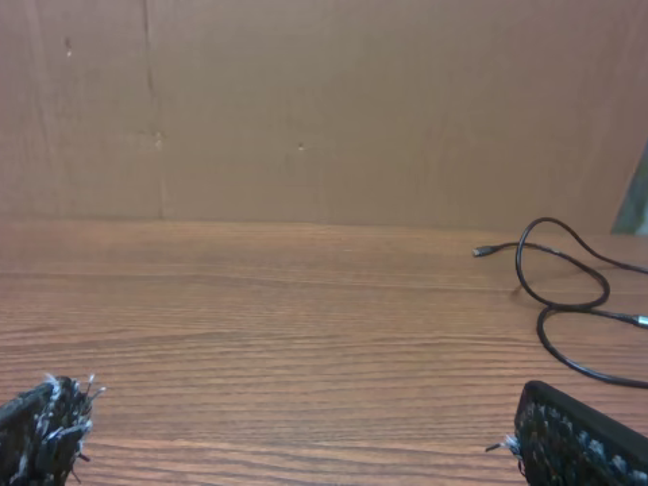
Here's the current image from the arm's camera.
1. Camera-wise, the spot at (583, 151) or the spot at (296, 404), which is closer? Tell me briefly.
It looks like the spot at (296, 404) is nearer.
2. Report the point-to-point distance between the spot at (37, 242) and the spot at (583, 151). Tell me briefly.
~29.3 inches
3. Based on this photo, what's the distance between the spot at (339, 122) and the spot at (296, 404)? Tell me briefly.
~15.1 inches
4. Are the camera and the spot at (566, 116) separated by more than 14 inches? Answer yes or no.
yes
